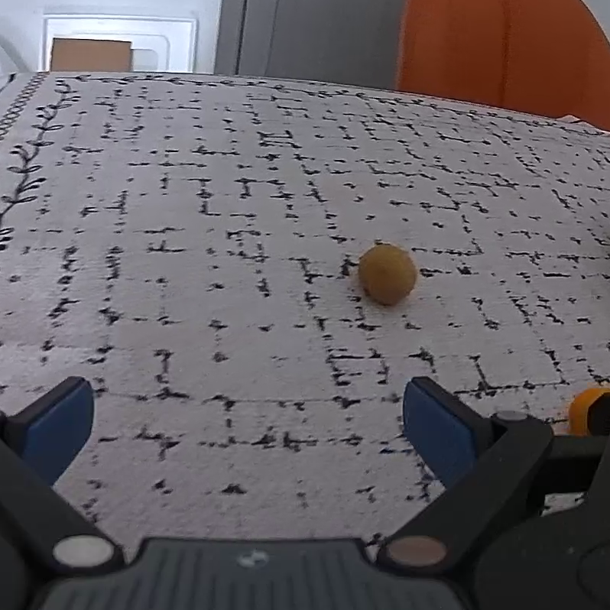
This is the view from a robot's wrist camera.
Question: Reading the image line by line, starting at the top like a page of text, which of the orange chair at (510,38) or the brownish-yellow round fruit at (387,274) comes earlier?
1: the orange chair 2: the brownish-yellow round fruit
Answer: 1

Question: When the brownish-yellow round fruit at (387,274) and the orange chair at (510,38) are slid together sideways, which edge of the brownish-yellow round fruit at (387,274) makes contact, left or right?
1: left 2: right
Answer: 2

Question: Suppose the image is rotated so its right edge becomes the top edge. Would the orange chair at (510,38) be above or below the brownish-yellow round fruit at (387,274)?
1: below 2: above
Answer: 2

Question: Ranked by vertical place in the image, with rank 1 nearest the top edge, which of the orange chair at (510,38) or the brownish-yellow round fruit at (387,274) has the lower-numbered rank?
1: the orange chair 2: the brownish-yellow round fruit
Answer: 1

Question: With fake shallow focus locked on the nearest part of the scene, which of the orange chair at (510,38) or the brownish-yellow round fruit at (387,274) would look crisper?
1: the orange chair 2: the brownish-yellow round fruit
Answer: 2

